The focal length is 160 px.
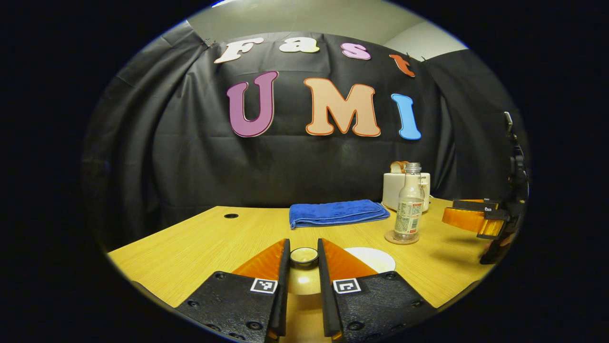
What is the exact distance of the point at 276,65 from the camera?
1.863 ft

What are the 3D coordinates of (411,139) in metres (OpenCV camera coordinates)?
(0.525, -0.189, 0.589)

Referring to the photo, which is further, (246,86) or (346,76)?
(346,76)

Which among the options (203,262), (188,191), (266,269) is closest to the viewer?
(266,269)

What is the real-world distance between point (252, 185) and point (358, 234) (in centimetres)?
47.2

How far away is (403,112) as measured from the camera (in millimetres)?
577

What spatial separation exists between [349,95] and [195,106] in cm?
71.1

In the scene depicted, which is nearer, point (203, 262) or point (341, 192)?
point (203, 262)

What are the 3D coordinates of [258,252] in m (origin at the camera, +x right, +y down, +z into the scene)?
(-0.091, 0.179, 0.261)

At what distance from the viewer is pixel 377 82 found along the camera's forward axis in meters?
0.577

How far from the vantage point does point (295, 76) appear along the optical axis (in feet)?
1.882

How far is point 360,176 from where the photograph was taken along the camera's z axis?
616 millimetres

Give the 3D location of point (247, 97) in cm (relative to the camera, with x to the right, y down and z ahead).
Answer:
(-24.0, -36.9, 54.4)

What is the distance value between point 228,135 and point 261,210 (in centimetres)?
39.6

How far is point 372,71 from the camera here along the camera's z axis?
57.5 centimetres

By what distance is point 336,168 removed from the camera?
615 mm

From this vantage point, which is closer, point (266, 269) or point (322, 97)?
point (266, 269)

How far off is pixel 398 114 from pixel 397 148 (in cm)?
20.0

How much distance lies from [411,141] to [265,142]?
0.686 m

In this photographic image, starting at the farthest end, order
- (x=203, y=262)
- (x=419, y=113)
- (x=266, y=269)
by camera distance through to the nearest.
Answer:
(x=419, y=113) > (x=203, y=262) > (x=266, y=269)

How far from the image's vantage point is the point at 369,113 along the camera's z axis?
587mm

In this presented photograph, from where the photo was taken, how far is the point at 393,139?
1.958 ft

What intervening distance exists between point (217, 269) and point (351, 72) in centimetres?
94.2
